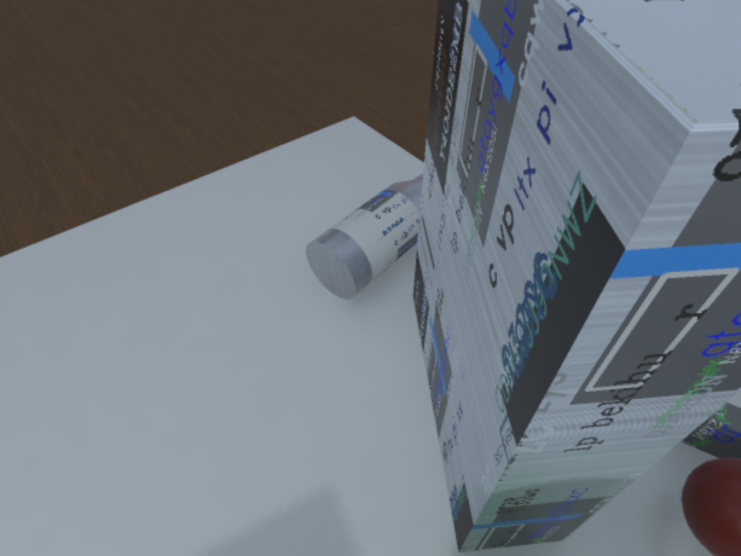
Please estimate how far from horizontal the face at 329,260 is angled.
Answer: 90 deg
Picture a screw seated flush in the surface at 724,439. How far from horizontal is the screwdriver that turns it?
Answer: 0 deg
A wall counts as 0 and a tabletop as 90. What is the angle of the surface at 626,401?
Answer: 0 deg
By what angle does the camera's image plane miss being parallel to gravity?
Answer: 48 deg
